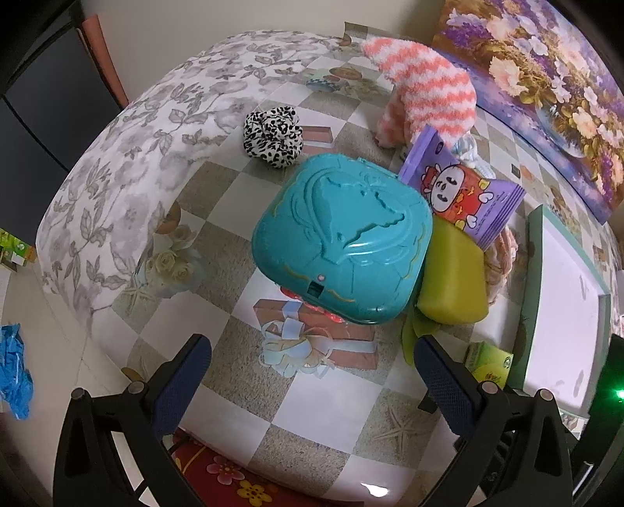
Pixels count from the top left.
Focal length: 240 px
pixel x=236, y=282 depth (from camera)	18.7 cm
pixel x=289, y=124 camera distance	19.9 cm
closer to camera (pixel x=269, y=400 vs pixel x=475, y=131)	pixel x=269, y=400
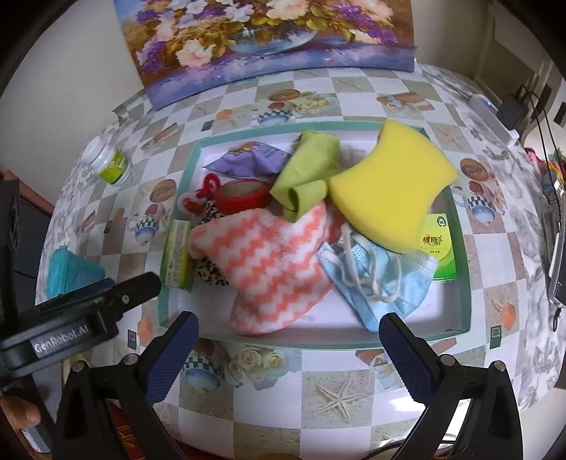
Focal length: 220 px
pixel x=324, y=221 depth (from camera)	16.5 cm
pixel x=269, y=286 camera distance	16.1 cm
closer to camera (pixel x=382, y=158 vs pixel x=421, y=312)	pixel x=382, y=158
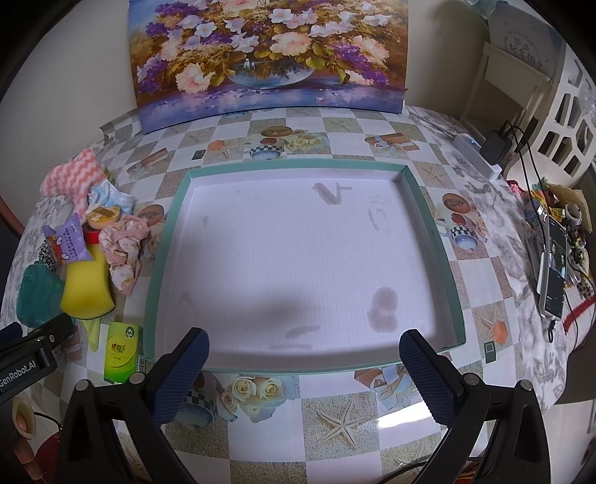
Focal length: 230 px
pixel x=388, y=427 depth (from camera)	15.5 cm
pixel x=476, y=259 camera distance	23.4 cm
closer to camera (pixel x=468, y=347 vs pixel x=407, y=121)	pixel x=468, y=347
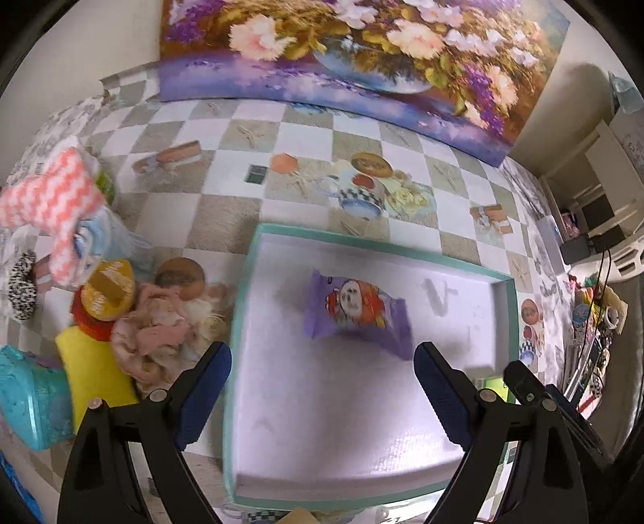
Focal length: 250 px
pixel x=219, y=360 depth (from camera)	9.5 cm
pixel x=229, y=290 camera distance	20.1 cm
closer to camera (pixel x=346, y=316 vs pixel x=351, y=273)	pixel x=346, y=316
